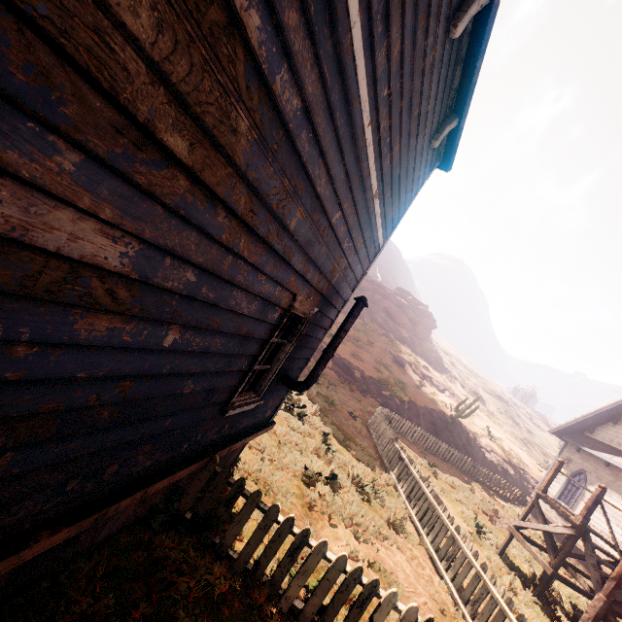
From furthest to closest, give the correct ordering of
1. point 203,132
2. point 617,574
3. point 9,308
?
point 617,574
point 203,132
point 9,308

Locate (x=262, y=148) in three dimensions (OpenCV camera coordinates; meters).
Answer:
(-0.30, -1.02, 1.94)

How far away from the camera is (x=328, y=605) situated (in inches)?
149

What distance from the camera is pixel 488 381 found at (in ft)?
197

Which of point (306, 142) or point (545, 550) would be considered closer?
point (306, 142)

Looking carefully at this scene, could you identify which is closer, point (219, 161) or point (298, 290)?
point (219, 161)

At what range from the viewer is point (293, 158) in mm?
2291

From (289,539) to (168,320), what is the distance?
473 centimetres

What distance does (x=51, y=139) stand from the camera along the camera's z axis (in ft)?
3.59

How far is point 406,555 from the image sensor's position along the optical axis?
6.69 meters

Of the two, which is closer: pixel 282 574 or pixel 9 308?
pixel 9 308

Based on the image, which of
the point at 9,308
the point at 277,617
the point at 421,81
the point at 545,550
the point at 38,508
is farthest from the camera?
the point at 545,550

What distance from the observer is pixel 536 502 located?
952 centimetres

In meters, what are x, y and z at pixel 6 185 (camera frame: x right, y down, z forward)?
(-1.04, -0.43, 1.06)

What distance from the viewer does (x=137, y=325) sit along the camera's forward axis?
1.89m

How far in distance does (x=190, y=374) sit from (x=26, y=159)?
1977mm

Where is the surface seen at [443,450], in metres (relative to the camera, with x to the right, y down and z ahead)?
(7.96, 8.37, 18.67)

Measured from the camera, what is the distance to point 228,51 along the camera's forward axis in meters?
1.45

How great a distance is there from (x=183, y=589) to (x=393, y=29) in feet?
18.6

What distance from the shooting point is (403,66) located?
2.87m

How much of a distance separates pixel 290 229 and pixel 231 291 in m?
0.75

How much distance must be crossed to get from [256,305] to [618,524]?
19.3 meters

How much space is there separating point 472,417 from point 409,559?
27269mm
